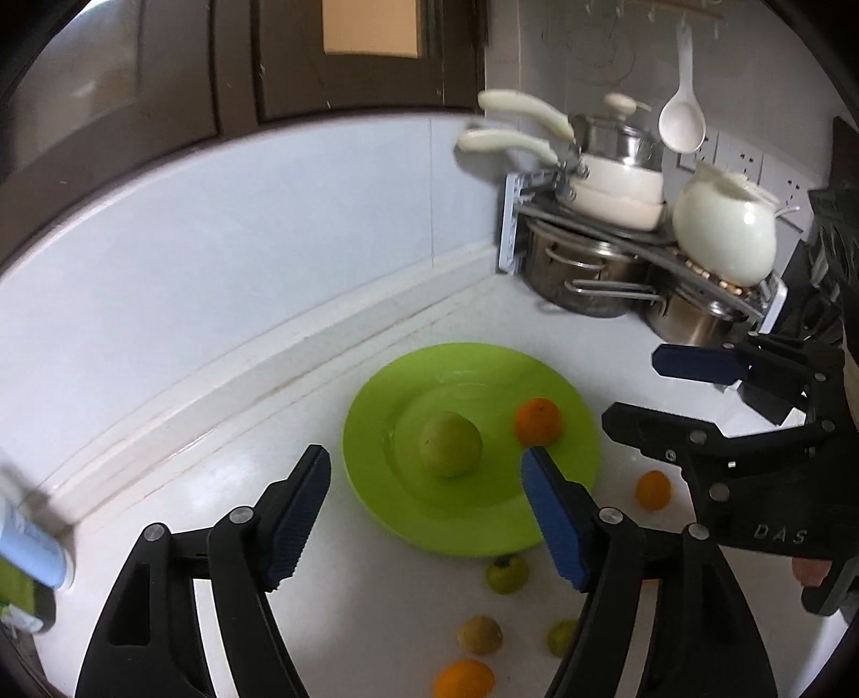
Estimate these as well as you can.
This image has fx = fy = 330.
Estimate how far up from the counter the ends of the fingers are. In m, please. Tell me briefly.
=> The drop is 0.132 metres.
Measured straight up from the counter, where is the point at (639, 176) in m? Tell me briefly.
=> It's 0.212 metres up.
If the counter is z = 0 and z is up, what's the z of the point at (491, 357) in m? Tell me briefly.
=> It's 0.017 metres up.
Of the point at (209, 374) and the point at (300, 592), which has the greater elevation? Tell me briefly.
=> The point at (209, 374) is higher.
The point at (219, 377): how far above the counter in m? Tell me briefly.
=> Its height is 0.048 metres.
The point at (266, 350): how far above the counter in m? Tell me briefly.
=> It's 0.048 metres up.
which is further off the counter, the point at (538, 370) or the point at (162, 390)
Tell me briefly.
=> It's the point at (162, 390).
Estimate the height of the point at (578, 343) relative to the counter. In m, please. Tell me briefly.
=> Its height is 0.000 metres.
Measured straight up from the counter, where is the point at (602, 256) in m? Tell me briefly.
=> It's 0.101 metres up.
